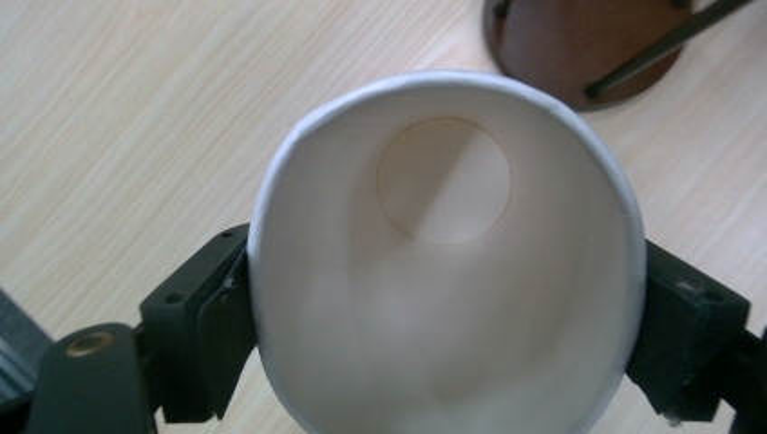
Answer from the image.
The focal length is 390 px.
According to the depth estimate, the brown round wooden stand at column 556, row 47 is 207 millimetres from the camera.
